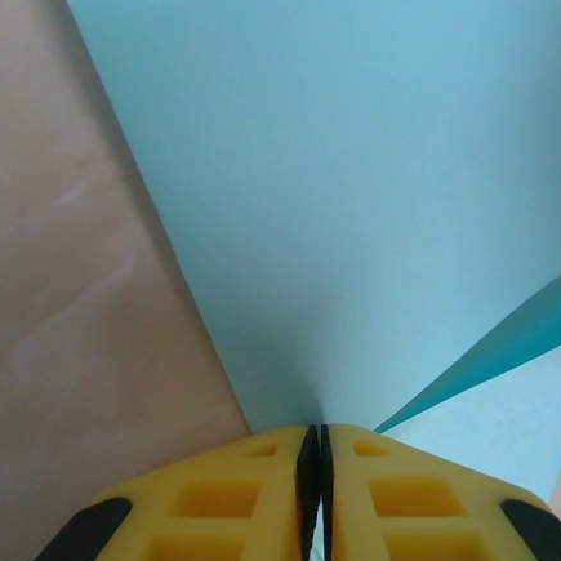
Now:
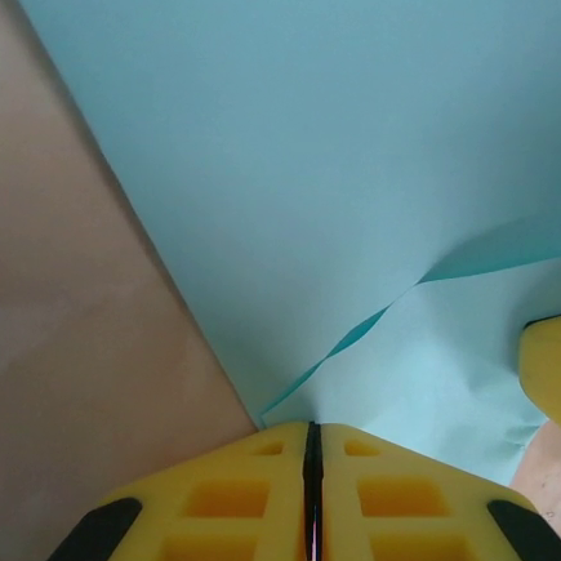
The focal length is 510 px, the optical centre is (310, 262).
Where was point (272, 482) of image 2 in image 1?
on the gripper
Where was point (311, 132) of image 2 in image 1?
[385, 266]
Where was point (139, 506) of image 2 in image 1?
on the gripper
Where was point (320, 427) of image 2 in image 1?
on the gripper
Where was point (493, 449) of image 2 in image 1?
hidden
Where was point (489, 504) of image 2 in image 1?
on the gripper
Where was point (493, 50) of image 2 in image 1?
[546, 177]
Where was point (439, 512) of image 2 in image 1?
on the gripper
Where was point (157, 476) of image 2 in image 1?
on the gripper
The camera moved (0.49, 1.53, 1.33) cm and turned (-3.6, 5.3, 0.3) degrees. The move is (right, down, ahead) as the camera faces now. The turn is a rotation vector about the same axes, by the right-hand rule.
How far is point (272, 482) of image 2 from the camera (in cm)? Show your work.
In image 1: it moves with the camera, so can't triangulate
Depth ≈ 6.9 cm
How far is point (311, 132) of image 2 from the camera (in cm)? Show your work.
In image 1: (385, 266)
Lens distortion: small
With the camera's turn undone = (385, 266) rotated by (3.6, -5.3, -0.3) degrees = (337, 234)
Shift in y = 234 − 132 = 102 px
Pixels from centre = 234 − 262 = -28 px
Depth = (focal length × move down − pixels from centre × move ahead) / shift = (510 × 1.53 − (-28) × 1.33) / 102 = (780.3 − (-37.24)) / 102 = 817.54 / 102 = 8.0 cm
